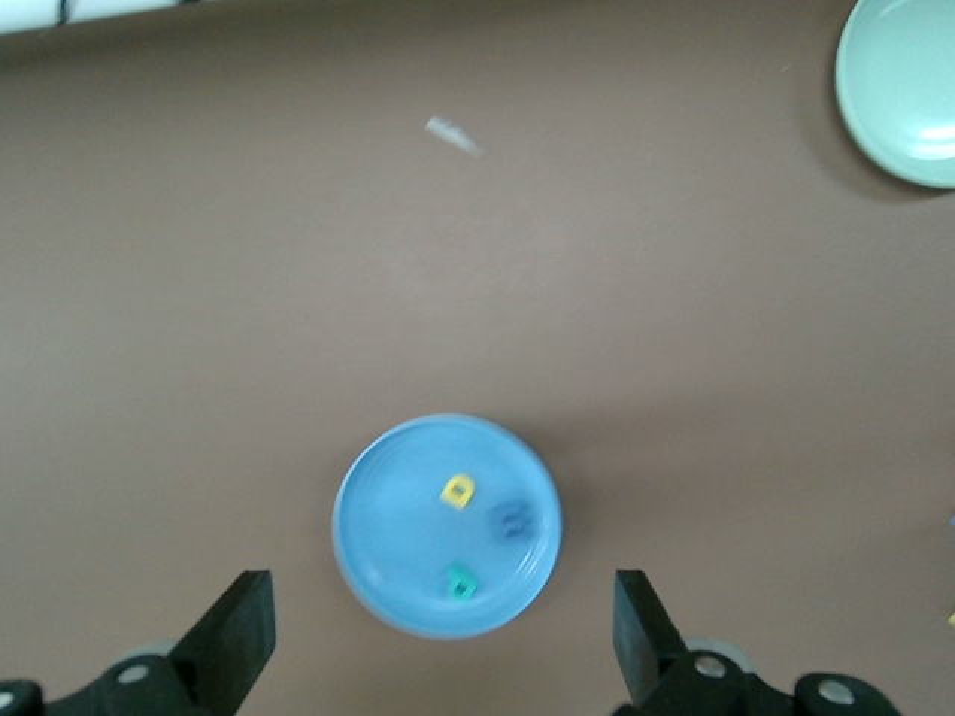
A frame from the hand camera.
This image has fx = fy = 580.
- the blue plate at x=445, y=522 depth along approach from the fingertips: 350 mm
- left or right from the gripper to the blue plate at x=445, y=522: Left
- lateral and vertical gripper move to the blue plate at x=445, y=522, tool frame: Left 24 mm, down 112 mm
